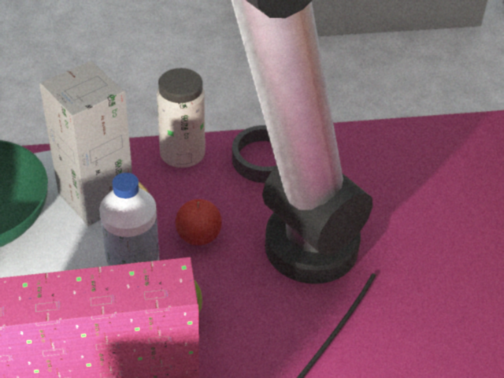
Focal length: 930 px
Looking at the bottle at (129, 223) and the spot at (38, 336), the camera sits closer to the spot at (38, 336).
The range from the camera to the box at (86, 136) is 111.6 centimeters.
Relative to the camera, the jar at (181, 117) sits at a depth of 122.8 centimeters.
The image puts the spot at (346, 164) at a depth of 131.8 centimeters.
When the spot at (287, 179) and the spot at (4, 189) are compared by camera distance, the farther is the spot at (4, 189).
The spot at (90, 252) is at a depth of 119.2 centimeters.
